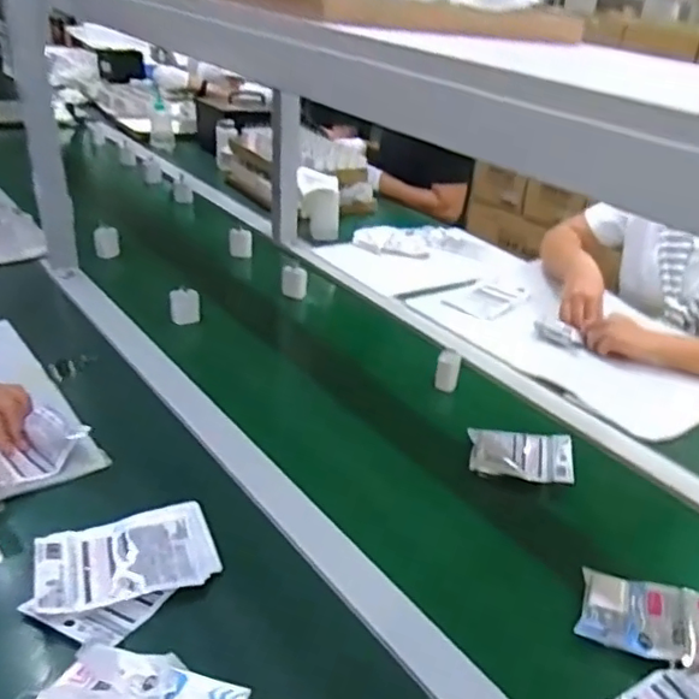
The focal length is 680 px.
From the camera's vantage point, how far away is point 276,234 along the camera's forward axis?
1481 millimetres

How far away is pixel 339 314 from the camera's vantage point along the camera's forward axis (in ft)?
4.200

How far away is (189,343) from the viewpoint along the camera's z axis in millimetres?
1113

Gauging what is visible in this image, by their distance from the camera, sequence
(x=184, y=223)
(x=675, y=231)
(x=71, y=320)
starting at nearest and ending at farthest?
(x=71, y=320)
(x=675, y=231)
(x=184, y=223)

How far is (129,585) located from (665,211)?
1.073 metres

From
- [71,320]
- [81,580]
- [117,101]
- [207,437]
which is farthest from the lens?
[117,101]

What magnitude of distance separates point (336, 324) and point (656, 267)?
0.620 metres

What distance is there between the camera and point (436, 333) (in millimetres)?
1085

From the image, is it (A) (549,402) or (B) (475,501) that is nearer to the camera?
(B) (475,501)

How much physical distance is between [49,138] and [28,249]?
0.255m

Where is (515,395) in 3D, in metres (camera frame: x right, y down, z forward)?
(0.244, 0.068, 0.978)

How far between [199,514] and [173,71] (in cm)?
236.2

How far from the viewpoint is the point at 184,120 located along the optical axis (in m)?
2.137

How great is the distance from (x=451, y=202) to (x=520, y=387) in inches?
34.98

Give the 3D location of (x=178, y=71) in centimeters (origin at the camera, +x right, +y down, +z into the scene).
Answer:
(-59.8, -98.5, 266.8)

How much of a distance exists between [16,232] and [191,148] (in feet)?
2.967

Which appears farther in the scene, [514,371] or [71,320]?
[71,320]

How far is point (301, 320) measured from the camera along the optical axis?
1318 millimetres

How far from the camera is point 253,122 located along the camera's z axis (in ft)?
5.995

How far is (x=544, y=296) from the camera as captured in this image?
1.314 m

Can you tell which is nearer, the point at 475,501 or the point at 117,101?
the point at 475,501

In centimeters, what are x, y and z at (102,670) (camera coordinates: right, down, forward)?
(-17.6, 23.1, 49.0)

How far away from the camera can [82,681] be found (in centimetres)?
48.7
